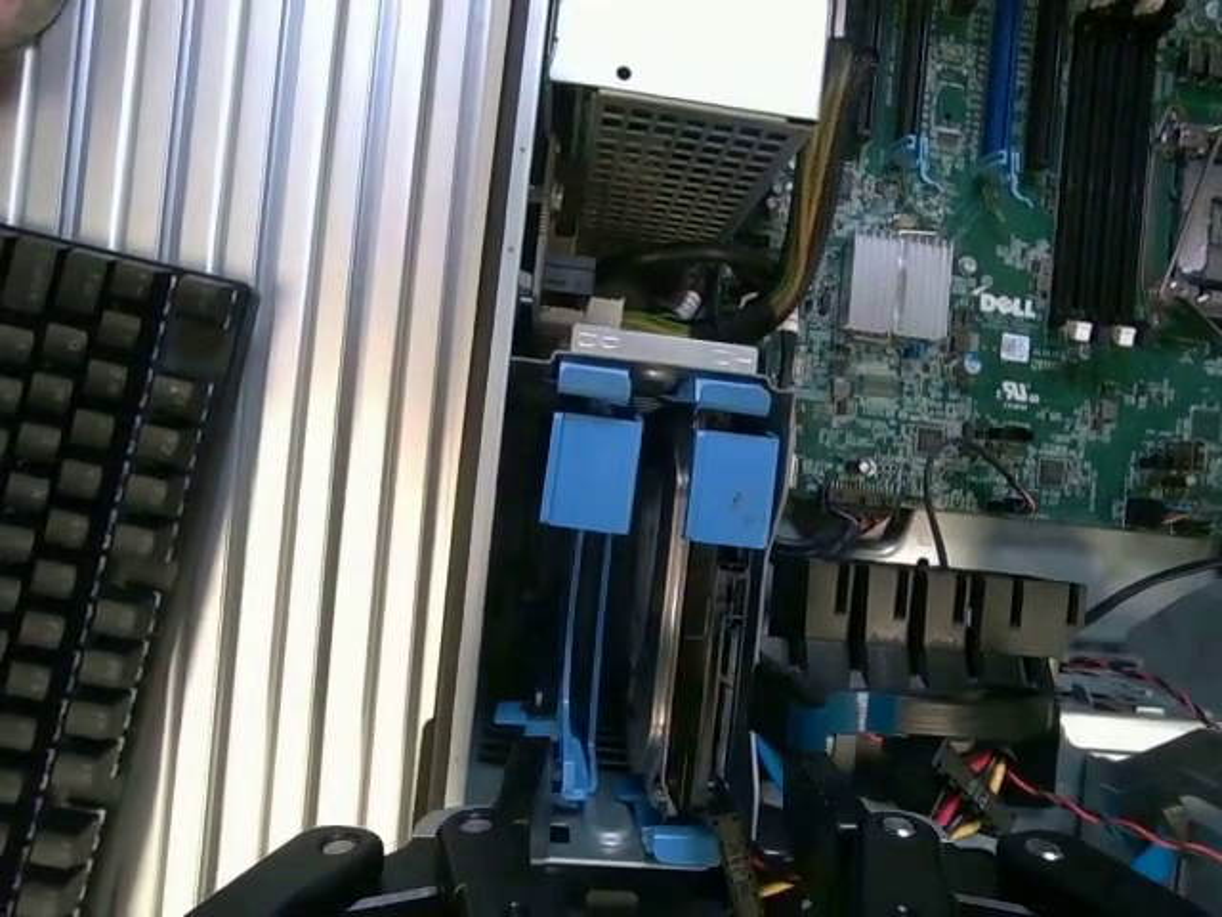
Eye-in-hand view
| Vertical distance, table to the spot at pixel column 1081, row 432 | 0.03 metres |
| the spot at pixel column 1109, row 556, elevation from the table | 0.02 metres |
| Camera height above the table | 0.33 metres |
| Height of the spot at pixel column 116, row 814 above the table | 0.02 metres |
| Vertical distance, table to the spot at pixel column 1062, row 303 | 0.04 metres |
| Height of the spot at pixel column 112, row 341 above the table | 0.04 metres |
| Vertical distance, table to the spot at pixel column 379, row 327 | 0.00 metres |
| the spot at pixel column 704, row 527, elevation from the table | 0.16 metres |
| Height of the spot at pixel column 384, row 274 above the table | 0.00 metres |
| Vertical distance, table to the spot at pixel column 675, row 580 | 0.16 metres |
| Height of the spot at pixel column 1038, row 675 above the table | 0.11 metres |
